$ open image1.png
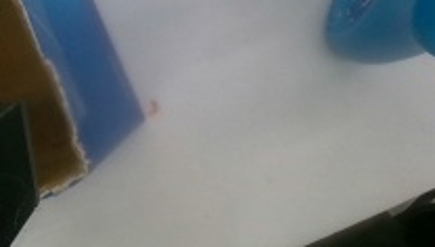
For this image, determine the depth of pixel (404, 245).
19.7 inches.
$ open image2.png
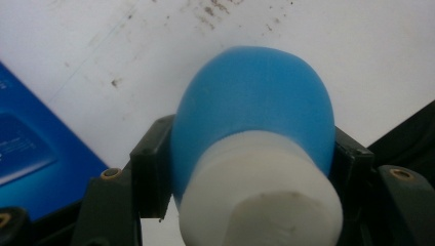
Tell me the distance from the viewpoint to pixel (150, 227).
12.2 inches.
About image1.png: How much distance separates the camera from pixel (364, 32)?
10.0 inches.
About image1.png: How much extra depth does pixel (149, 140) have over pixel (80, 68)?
5.0 inches.
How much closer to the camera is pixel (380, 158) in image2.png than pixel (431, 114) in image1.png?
3.0 inches.
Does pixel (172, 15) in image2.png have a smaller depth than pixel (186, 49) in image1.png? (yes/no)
Yes.
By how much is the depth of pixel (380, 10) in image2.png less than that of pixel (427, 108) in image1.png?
4.7 inches.
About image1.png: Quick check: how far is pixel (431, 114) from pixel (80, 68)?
10.5 inches.
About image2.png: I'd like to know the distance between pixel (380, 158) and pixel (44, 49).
16.5 inches.
